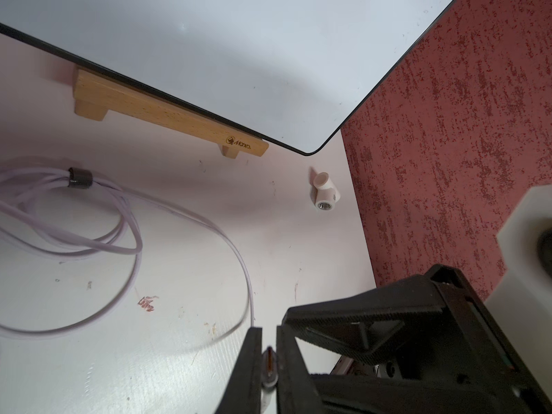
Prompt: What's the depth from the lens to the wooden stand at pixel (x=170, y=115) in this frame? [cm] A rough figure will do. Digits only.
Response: 20

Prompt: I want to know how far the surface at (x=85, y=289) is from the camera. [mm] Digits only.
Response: 183

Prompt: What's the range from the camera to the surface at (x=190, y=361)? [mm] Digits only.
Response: 237

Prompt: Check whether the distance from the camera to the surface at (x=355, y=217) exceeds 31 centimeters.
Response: Yes

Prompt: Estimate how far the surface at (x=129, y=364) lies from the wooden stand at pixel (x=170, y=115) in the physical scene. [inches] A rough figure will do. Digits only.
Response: 8

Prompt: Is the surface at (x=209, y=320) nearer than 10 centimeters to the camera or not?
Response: No

